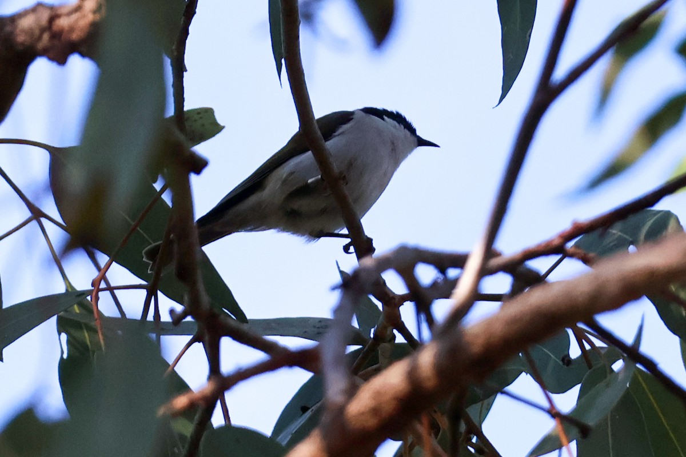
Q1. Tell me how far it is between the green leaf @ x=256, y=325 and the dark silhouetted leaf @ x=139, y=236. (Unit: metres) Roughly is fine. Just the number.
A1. 0.06

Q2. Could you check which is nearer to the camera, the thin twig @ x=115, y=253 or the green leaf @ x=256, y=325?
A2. thin twig

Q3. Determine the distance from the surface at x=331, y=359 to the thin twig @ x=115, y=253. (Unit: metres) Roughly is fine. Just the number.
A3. 0.16

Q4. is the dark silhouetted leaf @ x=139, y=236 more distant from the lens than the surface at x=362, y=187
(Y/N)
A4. N

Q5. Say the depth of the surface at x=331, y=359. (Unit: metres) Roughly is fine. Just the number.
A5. 0.31

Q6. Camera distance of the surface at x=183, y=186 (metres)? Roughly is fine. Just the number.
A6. 0.34

